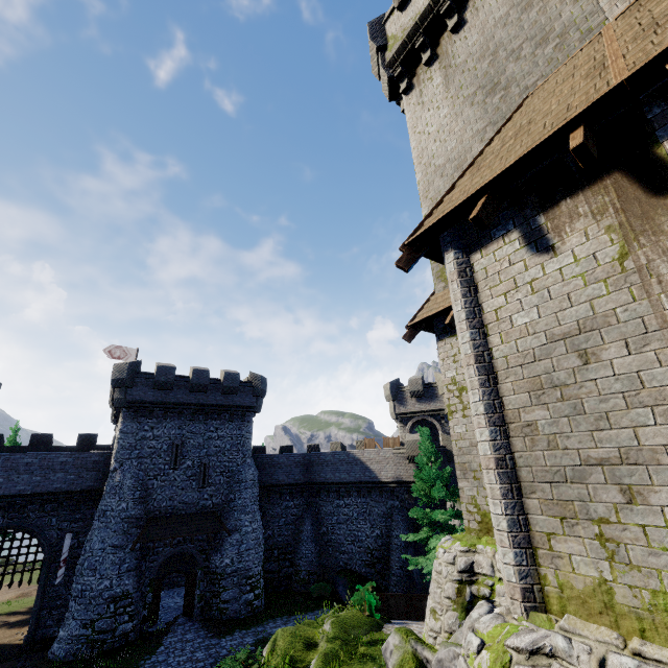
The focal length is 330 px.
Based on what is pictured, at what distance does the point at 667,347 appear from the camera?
348 centimetres

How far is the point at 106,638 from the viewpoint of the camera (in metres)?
19.2

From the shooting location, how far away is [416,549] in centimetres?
2455

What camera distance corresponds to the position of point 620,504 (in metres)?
3.59

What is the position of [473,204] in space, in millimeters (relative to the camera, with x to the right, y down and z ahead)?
(2272, -2119, 5445)

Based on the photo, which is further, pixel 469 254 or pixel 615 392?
pixel 469 254

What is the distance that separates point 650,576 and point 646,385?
1.88m

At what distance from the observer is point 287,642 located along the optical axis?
548 inches

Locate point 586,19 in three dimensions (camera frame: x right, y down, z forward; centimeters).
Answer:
(585, -731, 776)

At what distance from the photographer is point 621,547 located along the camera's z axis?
139 inches

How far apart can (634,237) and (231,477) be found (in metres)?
28.5

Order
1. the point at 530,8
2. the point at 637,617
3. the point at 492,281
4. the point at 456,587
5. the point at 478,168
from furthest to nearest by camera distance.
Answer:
the point at 530,8 → the point at 456,587 → the point at 478,168 → the point at 492,281 → the point at 637,617

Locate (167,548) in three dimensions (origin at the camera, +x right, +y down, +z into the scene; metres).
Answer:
(-11.47, 14.78, 23.02)

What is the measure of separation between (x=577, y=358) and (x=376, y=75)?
16.6m

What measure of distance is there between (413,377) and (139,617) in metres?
27.2

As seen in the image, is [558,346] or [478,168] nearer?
[558,346]

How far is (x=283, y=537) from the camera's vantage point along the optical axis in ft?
94.7

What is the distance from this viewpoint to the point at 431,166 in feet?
37.4

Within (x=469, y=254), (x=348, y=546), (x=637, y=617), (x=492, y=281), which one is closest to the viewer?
(x=637, y=617)

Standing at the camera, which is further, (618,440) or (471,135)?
(471,135)

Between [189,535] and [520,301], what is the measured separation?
26514 millimetres

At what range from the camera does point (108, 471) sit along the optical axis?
24828mm

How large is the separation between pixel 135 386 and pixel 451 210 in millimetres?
26064
